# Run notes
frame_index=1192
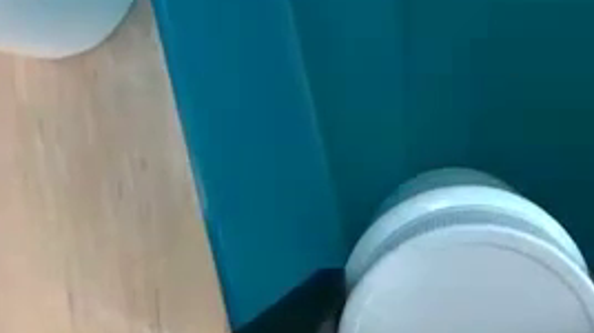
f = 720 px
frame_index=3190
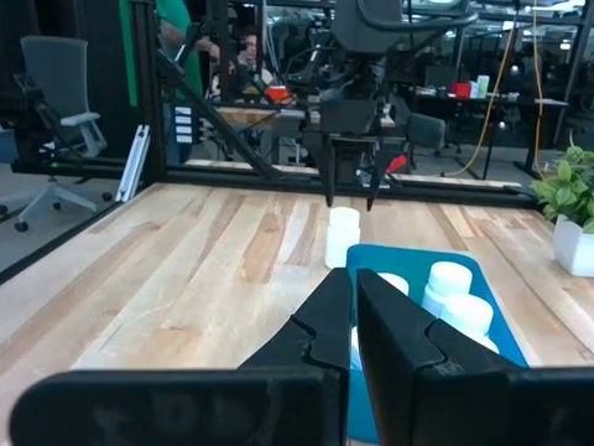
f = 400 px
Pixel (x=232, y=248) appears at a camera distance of 54 centimeters.
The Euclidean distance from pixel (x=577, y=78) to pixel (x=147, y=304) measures 488 centimeters.
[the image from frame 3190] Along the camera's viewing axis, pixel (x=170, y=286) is 45 centimeters out.
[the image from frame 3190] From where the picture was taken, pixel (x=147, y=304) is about 41 centimeters away.
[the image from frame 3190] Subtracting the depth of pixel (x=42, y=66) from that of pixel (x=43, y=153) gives -169 centimeters.
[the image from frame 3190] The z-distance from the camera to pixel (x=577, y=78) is 391 centimeters.
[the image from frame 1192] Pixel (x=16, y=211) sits 18 centimeters from the camera.
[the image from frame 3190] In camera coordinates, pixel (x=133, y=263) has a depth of 49 centimeters.
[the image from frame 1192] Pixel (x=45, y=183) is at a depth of 17 centimeters.
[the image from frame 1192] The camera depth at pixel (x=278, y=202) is 16 centimeters.
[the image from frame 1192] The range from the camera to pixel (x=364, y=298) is 8 centimeters.
